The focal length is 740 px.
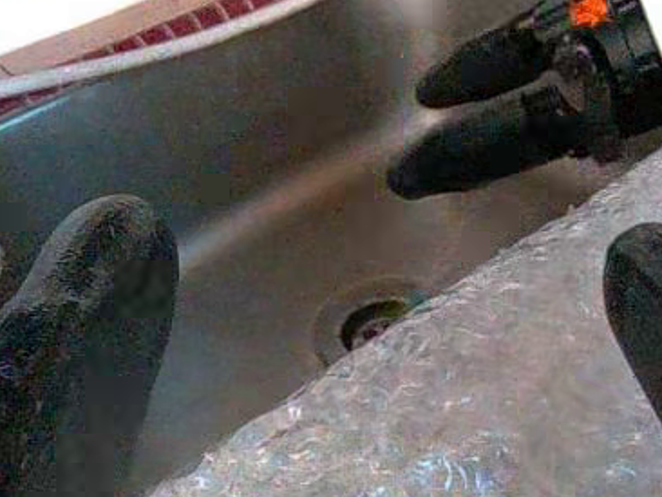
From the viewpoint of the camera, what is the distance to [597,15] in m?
0.239

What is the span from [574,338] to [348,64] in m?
0.420

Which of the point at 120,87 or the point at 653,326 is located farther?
the point at 120,87

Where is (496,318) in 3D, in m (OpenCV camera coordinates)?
(0.031, 0.013, 0.136)

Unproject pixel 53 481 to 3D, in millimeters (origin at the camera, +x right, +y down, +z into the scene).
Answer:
(-25, 21, 67)

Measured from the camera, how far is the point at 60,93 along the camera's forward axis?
42.0cm

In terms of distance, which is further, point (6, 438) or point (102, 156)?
point (102, 156)

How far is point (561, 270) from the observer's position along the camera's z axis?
145 millimetres

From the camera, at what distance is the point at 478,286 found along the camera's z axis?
143mm

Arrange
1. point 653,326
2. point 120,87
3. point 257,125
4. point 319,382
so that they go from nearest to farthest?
point 653,326 < point 319,382 < point 120,87 < point 257,125

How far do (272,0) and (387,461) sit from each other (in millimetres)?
425

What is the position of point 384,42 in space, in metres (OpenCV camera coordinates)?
(0.039, -0.151, 0.528)

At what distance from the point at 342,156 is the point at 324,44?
88 millimetres

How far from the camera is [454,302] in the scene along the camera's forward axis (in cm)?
14.0

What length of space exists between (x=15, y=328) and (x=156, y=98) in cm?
40.0

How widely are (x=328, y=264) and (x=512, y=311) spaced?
1.169 ft

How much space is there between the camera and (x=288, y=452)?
0.120 metres

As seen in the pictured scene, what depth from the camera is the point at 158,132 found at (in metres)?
0.458

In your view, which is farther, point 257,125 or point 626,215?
point 257,125

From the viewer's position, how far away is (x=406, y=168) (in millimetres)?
280

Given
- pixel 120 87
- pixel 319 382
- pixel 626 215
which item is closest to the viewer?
pixel 319 382

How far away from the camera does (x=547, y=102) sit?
25.1cm
